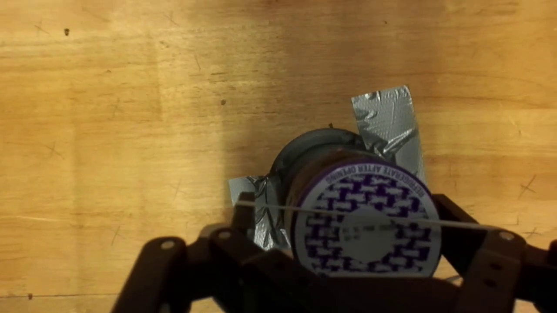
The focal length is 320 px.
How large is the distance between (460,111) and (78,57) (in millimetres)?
319

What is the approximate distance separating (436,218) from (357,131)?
0.130 meters

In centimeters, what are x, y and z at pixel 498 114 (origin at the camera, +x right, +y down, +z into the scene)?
(18.0, -3.5, 26.2)

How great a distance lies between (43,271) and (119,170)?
0.115 metres

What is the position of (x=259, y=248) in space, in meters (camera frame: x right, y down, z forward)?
(-0.007, 0.030, 0.104)

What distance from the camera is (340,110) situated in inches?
10.45

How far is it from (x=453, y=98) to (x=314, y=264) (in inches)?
7.64

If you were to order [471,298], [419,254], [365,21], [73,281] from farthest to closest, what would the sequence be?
[73,281] → [365,21] → [419,254] → [471,298]

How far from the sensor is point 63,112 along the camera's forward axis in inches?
10.67

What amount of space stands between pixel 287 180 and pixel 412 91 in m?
0.126

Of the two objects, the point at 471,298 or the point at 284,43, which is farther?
the point at 284,43

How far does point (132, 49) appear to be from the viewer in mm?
265

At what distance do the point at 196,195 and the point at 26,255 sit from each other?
0.160m

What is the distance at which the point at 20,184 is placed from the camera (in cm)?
27.7

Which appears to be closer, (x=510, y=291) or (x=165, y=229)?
(x=510, y=291)

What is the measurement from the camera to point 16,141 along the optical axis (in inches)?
10.78

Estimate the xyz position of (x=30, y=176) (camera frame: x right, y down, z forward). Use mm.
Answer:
(-215, 16, 276)

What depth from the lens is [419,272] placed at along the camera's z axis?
0.150 meters

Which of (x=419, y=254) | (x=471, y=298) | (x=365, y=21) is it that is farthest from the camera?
(x=365, y=21)

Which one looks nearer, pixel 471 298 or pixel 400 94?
pixel 471 298

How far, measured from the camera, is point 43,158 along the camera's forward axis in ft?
0.901

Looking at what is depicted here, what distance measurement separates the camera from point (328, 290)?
0.079 meters

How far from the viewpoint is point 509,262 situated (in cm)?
9.3
